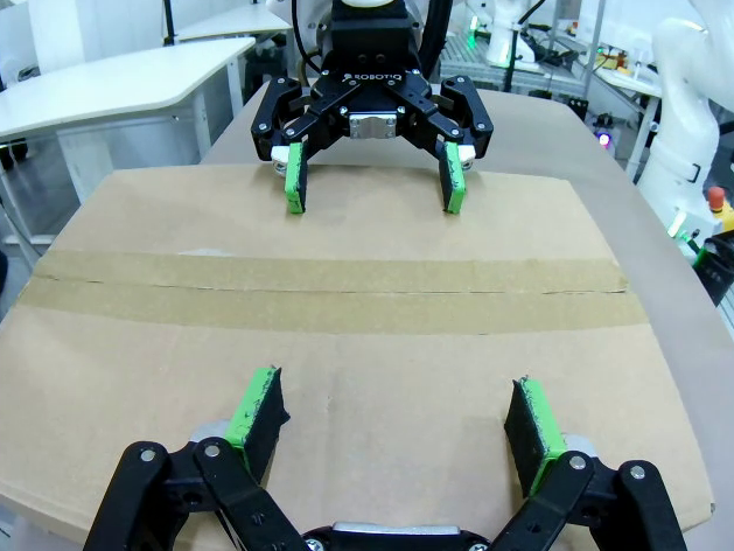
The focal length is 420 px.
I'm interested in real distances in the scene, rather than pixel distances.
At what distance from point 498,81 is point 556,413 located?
5.084 feet

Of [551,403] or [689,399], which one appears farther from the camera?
[689,399]

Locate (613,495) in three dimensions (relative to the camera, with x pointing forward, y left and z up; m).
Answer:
(0.080, -0.059, -0.053)

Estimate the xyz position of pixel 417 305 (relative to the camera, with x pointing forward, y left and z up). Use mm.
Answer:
(193, -23, -14)

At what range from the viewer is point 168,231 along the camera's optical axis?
0.750 feet

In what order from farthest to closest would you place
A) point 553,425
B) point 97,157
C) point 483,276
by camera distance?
point 97,157 > point 483,276 > point 553,425

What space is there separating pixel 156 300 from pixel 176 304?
11 millimetres

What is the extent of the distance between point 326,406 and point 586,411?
0.331 feet

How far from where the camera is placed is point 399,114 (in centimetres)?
25.5

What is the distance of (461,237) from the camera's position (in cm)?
23.0

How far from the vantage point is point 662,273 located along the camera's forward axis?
37.6 centimetres

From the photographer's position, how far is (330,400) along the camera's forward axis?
151 millimetres

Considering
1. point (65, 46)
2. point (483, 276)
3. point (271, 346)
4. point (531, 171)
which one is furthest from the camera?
point (65, 46)

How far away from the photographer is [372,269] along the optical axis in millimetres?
209

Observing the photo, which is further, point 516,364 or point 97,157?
point 97,157

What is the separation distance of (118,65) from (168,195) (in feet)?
3.774

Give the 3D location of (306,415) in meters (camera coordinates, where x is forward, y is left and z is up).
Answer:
(0.146, 0.022, -0.050)

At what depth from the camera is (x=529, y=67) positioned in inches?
55.16

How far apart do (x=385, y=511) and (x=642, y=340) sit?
140mm

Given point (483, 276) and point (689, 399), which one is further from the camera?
point (689, 399)

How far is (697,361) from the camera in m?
0.292

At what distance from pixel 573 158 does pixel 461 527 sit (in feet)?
1.868

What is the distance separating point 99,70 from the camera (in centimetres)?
101.4
